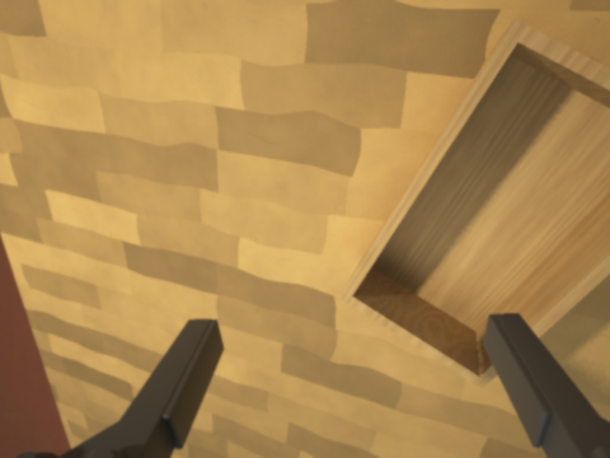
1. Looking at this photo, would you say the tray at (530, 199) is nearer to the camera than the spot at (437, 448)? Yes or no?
yes
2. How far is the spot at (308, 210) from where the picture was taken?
I'd say 22.3 centimetres.
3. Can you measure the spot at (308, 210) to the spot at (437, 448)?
I get 20.4 centimetres.
